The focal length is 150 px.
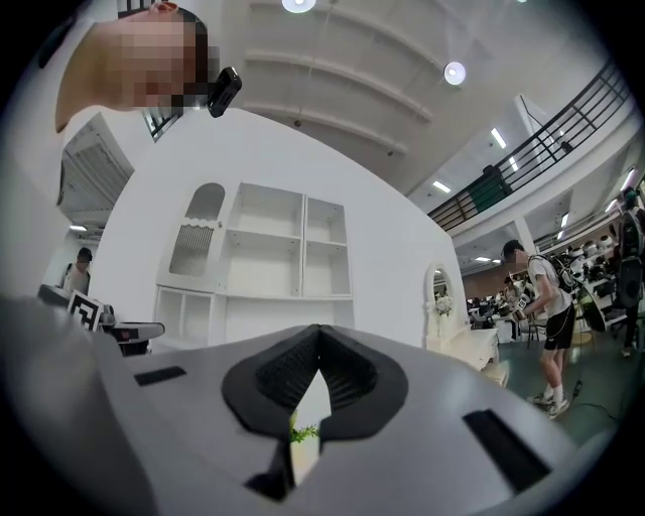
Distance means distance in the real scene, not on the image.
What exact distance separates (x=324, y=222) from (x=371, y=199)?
2.101ft

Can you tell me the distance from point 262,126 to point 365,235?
1.680 meters

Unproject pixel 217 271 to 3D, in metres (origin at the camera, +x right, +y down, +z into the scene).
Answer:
(-0.470, 0.079, 0.599)

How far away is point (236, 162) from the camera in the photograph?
3.525 feet

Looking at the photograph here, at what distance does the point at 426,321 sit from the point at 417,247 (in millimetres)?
764

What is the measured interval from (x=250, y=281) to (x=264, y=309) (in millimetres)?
192

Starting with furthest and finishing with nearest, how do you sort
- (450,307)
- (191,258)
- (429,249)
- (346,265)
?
(429,249)
(450,307)
(346,265)
(191,258)

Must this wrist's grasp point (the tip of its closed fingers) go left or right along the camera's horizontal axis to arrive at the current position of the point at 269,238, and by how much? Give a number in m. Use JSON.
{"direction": "left", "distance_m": 0.284}

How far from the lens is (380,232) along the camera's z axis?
134.2 centimetres

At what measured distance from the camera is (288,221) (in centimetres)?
109.5

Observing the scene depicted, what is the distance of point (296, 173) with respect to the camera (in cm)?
125.6

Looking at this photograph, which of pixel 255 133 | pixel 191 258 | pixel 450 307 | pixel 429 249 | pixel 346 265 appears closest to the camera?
pixel 191 258

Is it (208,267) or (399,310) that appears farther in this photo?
(399,310)

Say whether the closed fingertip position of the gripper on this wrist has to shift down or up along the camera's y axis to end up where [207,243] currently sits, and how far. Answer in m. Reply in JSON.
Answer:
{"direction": "up", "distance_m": 0.103}

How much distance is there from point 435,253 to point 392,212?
0.749m

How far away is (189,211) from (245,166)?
2.264 ft

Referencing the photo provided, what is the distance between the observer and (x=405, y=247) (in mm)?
1402

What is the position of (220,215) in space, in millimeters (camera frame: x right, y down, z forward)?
(-520, -197, 678)

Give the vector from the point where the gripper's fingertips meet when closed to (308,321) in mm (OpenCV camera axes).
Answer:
(-82, 384, 823)

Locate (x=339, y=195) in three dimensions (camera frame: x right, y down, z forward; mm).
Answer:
(149, -538, 1333)

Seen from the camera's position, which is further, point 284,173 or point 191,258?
point 284,173

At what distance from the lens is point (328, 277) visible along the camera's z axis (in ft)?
3.491

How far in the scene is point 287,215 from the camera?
3.630 feet

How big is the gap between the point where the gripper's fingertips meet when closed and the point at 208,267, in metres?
0.696

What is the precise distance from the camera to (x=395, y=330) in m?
1.065

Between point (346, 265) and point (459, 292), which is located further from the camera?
point (459, 292)

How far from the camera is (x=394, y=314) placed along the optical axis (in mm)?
1105
